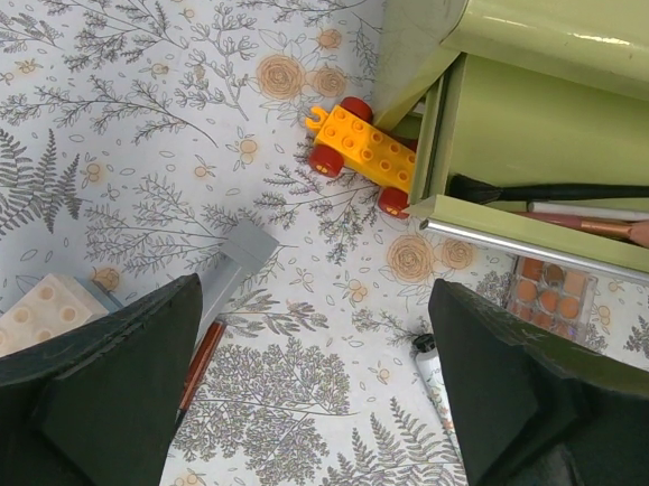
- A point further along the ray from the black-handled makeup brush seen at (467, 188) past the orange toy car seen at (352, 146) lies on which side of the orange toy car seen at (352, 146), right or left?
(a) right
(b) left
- (b) left
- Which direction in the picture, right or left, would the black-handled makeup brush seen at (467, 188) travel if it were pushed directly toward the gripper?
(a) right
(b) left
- (b) left
